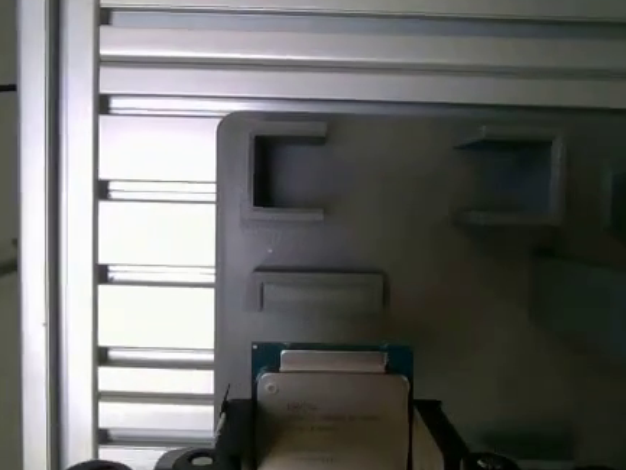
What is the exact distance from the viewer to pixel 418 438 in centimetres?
15.0

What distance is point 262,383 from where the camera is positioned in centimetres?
15.6

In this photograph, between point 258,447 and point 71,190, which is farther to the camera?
point 71,190

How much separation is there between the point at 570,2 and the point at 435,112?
3.09 inches

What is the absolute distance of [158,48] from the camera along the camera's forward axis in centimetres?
26.0

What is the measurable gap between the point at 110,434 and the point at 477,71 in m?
0.244

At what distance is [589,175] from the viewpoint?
26.5 centimetres

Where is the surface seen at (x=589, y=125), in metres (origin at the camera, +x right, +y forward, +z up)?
(0.125, 0.265, 0.050)

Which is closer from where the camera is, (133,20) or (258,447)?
(258,447)

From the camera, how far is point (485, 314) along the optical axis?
0.874ft

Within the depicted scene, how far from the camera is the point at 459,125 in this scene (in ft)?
0.858

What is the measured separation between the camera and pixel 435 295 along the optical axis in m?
0.265

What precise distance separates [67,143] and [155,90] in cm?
4.9

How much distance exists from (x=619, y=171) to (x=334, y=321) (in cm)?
14.3

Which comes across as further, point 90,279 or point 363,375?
point 90,279

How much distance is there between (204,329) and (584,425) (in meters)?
0.186

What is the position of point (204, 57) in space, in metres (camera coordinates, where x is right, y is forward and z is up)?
(-0.050, 0.262, 0.082)

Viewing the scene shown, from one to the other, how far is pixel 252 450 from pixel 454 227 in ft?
0.500

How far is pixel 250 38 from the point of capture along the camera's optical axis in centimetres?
26.2

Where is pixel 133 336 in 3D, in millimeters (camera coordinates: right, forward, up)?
(-86, 268, -48)

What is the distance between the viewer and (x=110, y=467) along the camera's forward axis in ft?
0.345
